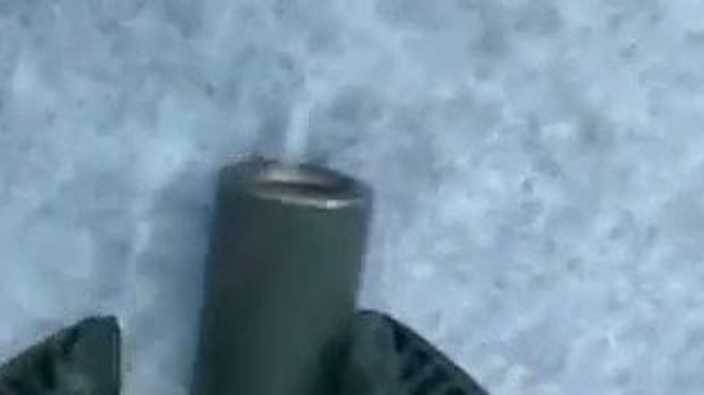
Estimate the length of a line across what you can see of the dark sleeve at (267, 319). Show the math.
Physical size ≈ 1.9 cm
Edges: (201, 311), (349, 329)
Size in the image = √((349 - 201)² + (329 - 311)²) = 149 px
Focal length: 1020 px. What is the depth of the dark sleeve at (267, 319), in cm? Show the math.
Distance = focal length × physical size / size in the image = 1020 × 1.9 / 149 = 13.0 cm
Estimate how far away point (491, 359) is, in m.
0.140
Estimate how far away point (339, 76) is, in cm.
13.1
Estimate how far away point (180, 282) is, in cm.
13.6
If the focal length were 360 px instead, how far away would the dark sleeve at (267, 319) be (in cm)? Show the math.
Distance = focal length × physical size / size in the image = 360 × 1.9 / 149 = 4.6 cm
